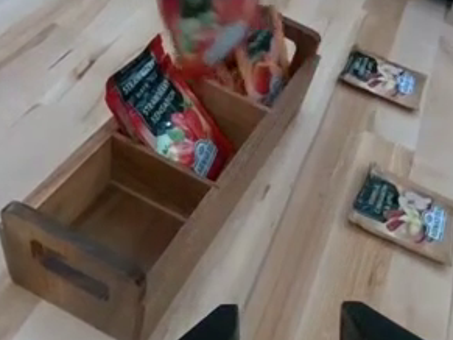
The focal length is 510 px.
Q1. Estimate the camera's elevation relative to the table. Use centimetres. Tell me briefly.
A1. The camera is 24.9 centimeters above the table.

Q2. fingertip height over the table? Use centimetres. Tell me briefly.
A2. To bring its tips level with the table, the hand must descend 15.4 centimeters.

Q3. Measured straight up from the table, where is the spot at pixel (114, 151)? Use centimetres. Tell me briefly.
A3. The spot at pixel (114, 151) is 3.7 centimeters above the table.

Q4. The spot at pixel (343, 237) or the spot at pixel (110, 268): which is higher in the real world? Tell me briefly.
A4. The one that's higher is the spot at pixel (110, 268).

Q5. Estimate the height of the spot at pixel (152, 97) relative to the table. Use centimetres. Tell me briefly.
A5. Measured up from the table, the spot at pixel (152, 97) is at 5.5 centimeters.

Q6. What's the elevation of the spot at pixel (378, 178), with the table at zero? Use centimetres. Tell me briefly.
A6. Relative to the table, the height of the spot at pixel (378, 178) is 0.0 centimeters.

